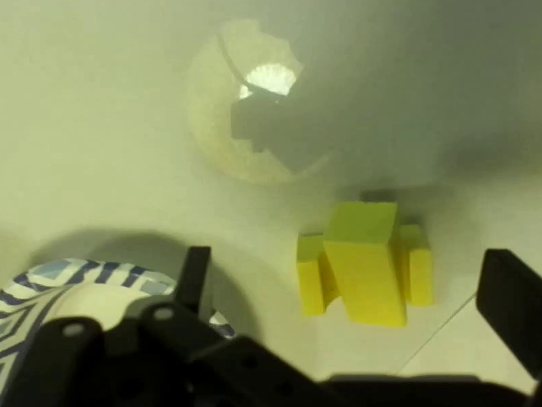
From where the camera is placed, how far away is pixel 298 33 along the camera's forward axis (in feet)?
0.70

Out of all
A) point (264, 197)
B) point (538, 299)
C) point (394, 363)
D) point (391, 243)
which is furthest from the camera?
point (394, 363)

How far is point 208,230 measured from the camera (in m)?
0.25

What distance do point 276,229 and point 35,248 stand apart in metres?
0.13

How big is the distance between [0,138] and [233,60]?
120mm

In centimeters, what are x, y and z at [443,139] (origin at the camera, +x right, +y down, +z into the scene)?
(7.7, -2.9, 22.7)

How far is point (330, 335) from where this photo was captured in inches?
10.58

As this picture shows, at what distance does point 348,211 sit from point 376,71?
62mm

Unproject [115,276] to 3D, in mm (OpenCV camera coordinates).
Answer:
(-69, 33, 220)

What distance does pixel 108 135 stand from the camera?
0.23 metres

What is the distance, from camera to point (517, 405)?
90 millimetres

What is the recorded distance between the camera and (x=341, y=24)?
0.21 meters

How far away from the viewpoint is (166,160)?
23.7 centimetres

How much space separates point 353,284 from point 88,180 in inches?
5.36

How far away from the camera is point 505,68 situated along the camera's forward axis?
21.5cm

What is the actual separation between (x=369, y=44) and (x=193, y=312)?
0.472 ft

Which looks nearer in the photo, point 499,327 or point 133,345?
point 133,345

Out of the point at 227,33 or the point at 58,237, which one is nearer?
the point at 227,33

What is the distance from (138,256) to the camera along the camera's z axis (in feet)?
0.84

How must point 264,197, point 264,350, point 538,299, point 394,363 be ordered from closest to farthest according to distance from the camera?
point 264,350 → point 538,299 → point 264,197 → point 394,363

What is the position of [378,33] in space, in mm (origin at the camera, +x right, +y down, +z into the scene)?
(44, -71, 212)

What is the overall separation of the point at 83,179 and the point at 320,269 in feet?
0.40

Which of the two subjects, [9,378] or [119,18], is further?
[9,378]
